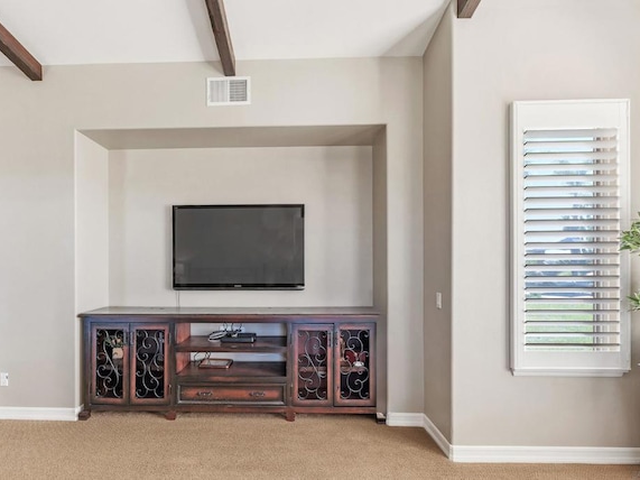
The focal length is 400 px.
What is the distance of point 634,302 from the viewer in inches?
89.2

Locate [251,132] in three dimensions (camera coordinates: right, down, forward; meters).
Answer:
(-0.57, -0.90, 3.41)

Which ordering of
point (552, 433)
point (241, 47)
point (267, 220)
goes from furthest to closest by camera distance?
point (267, 220)
point (241, 47)
point (552, 433)

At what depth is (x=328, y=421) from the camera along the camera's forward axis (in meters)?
3.25

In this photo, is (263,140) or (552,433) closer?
(552,433)

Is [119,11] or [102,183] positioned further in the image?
[102,183]

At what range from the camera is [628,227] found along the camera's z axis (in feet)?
8.23

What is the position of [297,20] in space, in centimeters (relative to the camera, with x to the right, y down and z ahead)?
(-16, -157, 289)

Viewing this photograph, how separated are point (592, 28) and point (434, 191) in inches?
57.0

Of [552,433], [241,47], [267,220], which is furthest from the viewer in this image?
[267,220]

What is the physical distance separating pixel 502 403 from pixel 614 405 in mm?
719

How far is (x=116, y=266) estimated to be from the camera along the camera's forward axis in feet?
12.8

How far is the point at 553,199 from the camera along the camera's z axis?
2519 millimetres

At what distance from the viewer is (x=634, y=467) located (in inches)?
98.5

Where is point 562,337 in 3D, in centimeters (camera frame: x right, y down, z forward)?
(155, 62, 252)

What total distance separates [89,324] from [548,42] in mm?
4027

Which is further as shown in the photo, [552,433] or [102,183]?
[102,183]

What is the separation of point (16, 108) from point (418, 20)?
3.28 meters

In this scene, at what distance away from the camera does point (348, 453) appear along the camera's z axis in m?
2.75

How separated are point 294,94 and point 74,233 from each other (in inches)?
83.8

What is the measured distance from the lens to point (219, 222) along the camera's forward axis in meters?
3.71

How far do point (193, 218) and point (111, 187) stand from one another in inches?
35.0

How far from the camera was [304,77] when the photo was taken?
3218 mm
